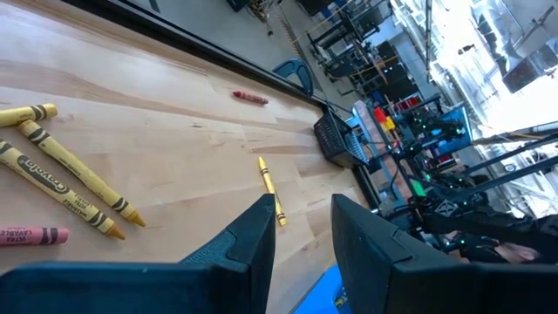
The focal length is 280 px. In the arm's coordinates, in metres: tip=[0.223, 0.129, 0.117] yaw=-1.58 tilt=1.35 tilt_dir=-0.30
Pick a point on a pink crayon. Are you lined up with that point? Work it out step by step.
Pink crayon: at (16, 235)
Where the gripper would land if it went straight down: (115, 302)
Error right in the picture ≈ -0.063 m
Error up in the picture ≈ 0.008 m
Picture right, in the arm's axes = (cos(yaw), sin(yaw)) = (cos(-1.58), sin(-1.58)) = (-0.009, -1.000)
Picture up, in the arm's axes = (-sin(yaw), cos(yaw)) = (1.000, -0.009)
Move = error right * picture right + error up * picture up = -0.063 * (-0.009, -1.000) + 0.008 * (1.000, -0.009) = (0.009, 0.063) m
New position = tip + move = (0.223, 0.129) + (0.009, 0.063) = (0.232, 0.192) m
Length of the move = sqrt(0.009^2 + 0.063^2) = 0.064 m
Lined up (within 0.02 m)? 0.064 >= 0.02, so no
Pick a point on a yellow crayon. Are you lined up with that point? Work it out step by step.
Yellow crayon: at (31, 130)
Where the gripper would land if it went straight down: (115, 302)
Error right in the picture ≈ -0.092 m
Error up in the picture ≈ 0.065 m
Picture right, in the arm's axes = (cos(yaw), sin(yaw)) = (cos(-1.58), sin(-1.58)) = (-0.009, -1.000)
Picture up, in the arm's axes = (-sin(yaw), cos(yaw)) = (1.000, -0.009)
Move = error right * picture right + error up * picture up = -0.092 * (-0.009, -1.000) + 0.065 * (1.000, -0.009) = (0.066, 0.091) m
New position = tip + move = (0.223, 0.129) + (0.066, 0.091) = (0.289, 0.220) m
Length of the move = sqrt(0.066^2 + 0.091^2) = 0.112 m
Lined up (within 0.02 m)? 0.112 >= 0.02, so no
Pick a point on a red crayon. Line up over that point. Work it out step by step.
Red crayon: at (239, 94)
Where the gripper would land if it went straight down: (115, 302)
Error right in the picture ≈ 0.042 m
Error up in the picture ≈ 0.302 m
Picture right, in the arm's axes = (cos(yaw), sin(yaw)) = (cos(-1.58), sin(-1.58)) = (-0.009, -1.000)
Picture up, in the arm's axes = (-sin(yaw), cos(yaw)) = (1.000, -0.009)
Move = error right * picture right + error up * picture up = 0.042 * (-0.009, -1.000) + 0.302 * (1.000, -0.009) = (0.302, -0.045) m
New position = tip + move = (0.223, 0.129) + (0.302, -0.045) = (0.525, 0.084) m
Length of the move = sqrt(0.302^2 + (-0.045)^2) = 0.305 m
Lined up before the move (within 0.02 m)? 0.305 >= 0.02, so no
